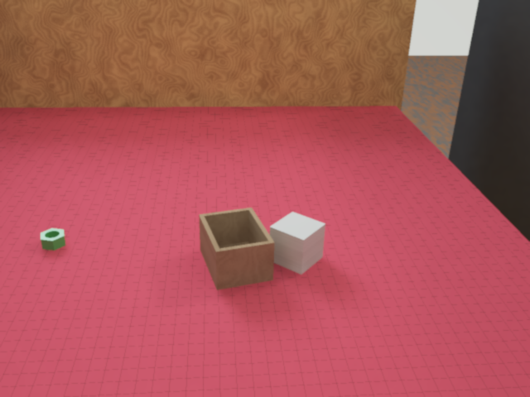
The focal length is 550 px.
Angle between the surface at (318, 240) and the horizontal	90°
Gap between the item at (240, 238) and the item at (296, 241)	0.8 cm
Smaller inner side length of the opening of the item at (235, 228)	5.3 cm
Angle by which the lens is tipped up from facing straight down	63°
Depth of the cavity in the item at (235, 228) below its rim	4.3 cm
